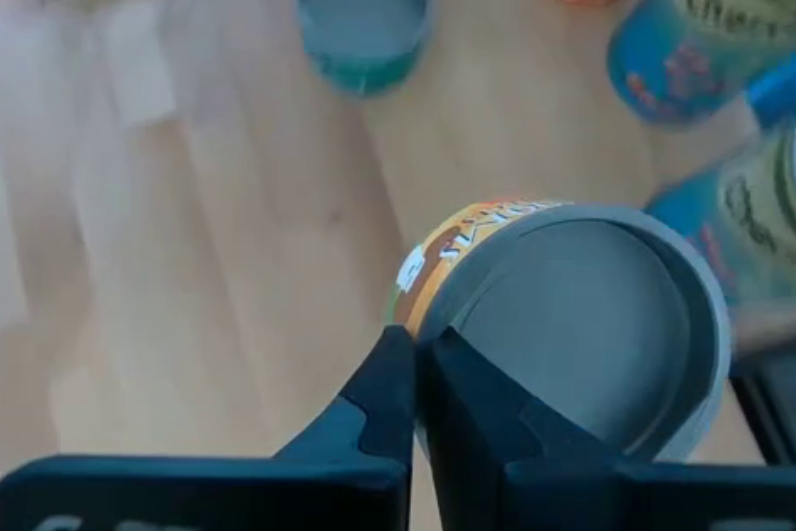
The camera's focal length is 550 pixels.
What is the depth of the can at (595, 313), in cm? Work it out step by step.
True size ≈ 7.1 cm
Endpoints: (436, 229), (722, 380)
Apparent size = sqrt((722 - 436)^2 + (380 - 229)^2) = 323 px
Depth = focal length * true size / apparent size = 550 * 7.1 / 323 = 12.1 cm
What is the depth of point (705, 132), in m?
0.276
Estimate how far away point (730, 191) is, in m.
0.207
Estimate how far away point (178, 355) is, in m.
0.393
